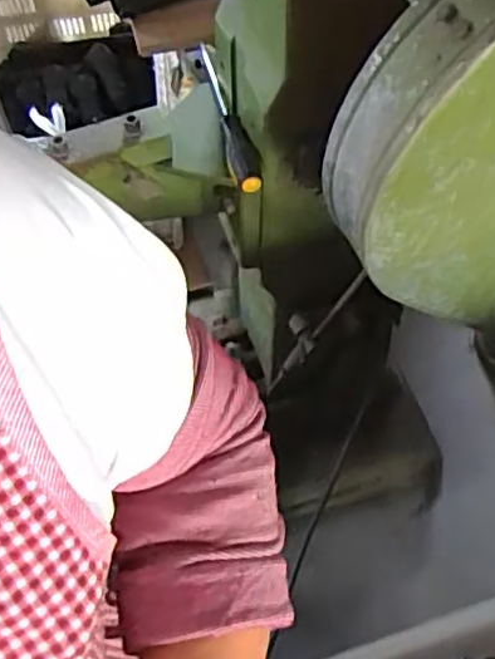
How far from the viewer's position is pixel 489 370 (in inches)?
61.94

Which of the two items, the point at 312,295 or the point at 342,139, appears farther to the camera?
the point at 312,295

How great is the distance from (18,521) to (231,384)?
0.561 feet

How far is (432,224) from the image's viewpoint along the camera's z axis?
0.595 m

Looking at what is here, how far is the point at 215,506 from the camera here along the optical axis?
0.378 m

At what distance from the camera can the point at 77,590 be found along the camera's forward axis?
253mm

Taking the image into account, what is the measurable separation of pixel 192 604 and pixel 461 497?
1277 mm

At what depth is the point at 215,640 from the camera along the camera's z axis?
1.180ft

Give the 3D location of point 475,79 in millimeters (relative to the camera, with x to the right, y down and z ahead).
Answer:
(143, -157, 466)

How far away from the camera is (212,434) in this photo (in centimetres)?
37.9

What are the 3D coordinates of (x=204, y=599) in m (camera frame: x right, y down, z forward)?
(-0.021, 0.128, 0.364)

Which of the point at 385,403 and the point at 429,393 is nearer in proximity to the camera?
the point at 385,403

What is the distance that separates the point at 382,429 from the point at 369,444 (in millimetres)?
37

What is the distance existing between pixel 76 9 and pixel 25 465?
1.835 meters

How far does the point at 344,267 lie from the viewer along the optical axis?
0.981 meters

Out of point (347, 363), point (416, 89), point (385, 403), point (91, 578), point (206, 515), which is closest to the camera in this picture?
point (91, 578)

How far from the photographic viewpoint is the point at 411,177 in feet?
1.735

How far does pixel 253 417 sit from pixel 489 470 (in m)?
1.253

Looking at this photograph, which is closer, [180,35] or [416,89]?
[416,89]

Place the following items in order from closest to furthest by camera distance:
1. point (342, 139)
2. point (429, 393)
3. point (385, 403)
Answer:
point (342, 139) → point (385, 403) → point (429, 393)

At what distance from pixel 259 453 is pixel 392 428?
1.090m

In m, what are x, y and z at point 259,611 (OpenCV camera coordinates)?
(0.005, 0.135, 0.371)

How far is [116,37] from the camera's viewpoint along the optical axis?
177.5 centimetres
